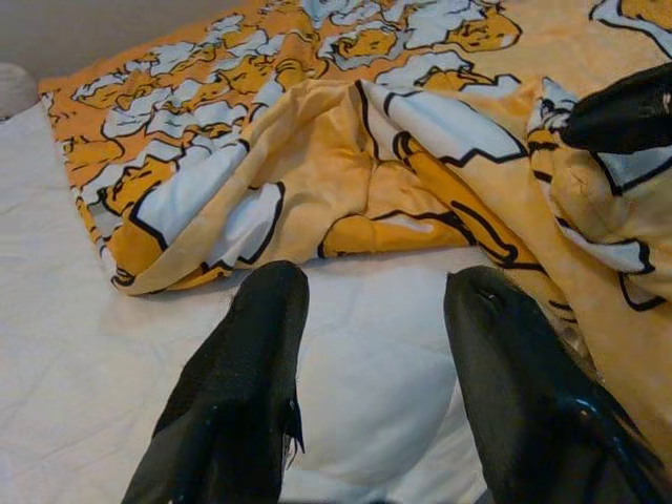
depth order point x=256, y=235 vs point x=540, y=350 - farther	point x=256, y=235
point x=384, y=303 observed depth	34.7 centimeters
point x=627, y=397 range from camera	33.5 centimeters
